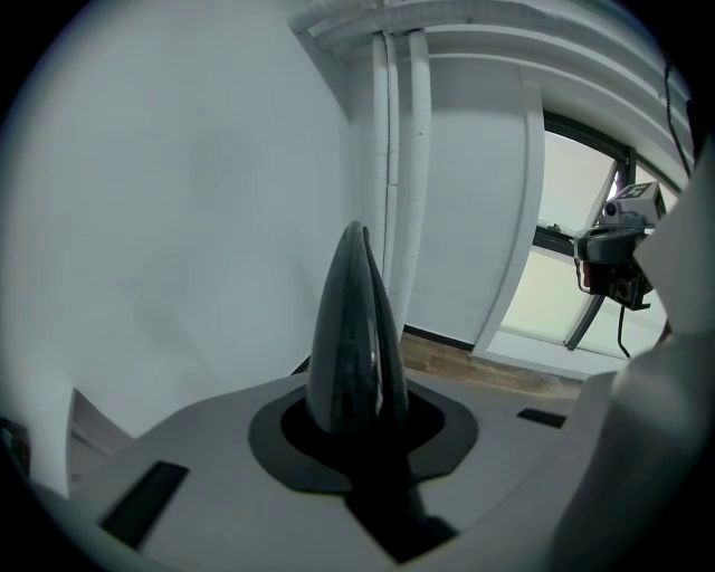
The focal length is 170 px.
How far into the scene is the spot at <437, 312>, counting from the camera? 120.0cm.
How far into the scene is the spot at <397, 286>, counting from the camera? 101.5cm.
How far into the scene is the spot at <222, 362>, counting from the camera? 58.5cm.
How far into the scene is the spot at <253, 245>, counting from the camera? 62.9cm.
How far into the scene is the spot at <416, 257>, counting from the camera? 90.5cm.
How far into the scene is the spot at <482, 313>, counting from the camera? 105.6cm.
